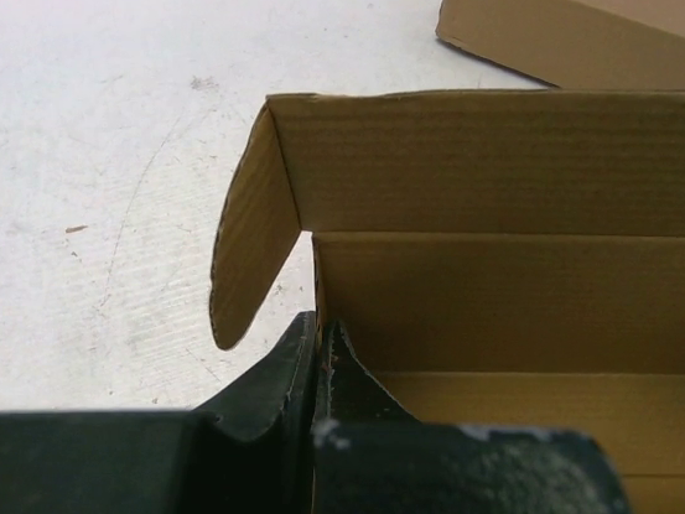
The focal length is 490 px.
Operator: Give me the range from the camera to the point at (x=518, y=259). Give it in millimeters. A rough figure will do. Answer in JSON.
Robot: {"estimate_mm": 144}
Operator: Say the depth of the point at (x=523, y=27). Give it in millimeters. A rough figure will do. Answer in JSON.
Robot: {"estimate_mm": 303}
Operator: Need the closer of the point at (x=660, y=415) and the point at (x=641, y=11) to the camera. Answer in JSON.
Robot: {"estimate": "point at (x=660, y=415)"}
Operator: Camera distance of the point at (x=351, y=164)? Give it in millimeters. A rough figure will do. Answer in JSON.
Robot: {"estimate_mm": 112}
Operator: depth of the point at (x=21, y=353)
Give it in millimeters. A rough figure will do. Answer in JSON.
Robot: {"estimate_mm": 242}
